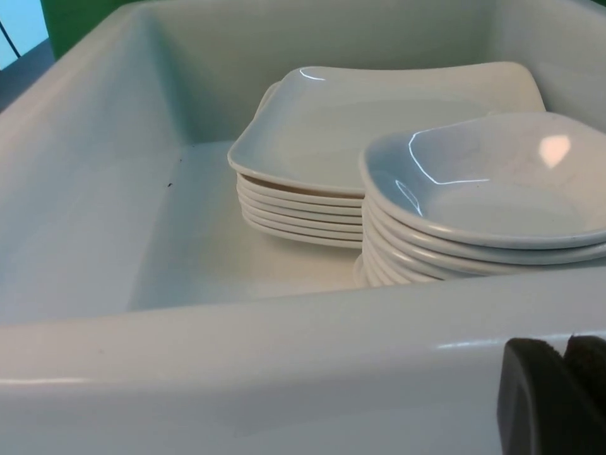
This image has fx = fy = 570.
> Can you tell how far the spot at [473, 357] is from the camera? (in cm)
Looks like 13.8 cm.
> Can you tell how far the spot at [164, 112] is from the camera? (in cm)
Looks like 57.1 cm.
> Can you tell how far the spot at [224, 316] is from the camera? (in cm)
Looks like 15.5 cm.
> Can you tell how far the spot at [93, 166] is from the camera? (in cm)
Looks like 37.6 cm.
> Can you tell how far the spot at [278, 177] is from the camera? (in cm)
Looks like 38.8 cm.
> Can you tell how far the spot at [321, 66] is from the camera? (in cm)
Looks like 59.1 cm.
